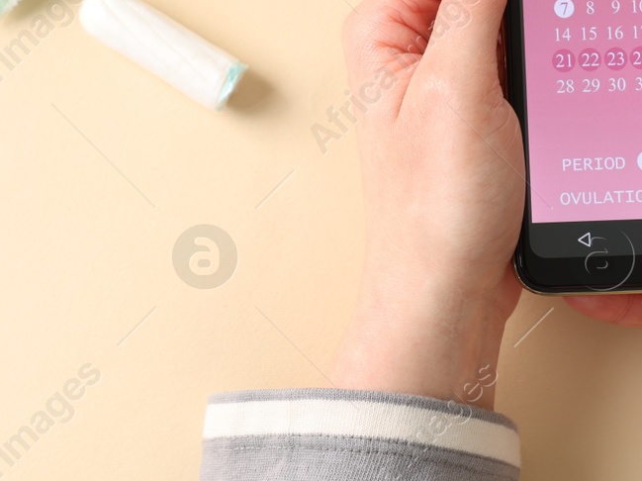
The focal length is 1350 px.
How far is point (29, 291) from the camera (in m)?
0.387
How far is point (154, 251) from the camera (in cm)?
38.8
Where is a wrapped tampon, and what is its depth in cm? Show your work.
Pixel: (162, 47)
Opposite edges: (84, 1), (233, 89)
Size in pixels = √((233 − 84)² + (89 − 1)²) = 173 px
True size ≈ 4.9 cm
Depth = focal length × true size ÷ size in pixels = 1350 × 4.9 ÷ 173 = 38.2 cm
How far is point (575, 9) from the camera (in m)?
0.351
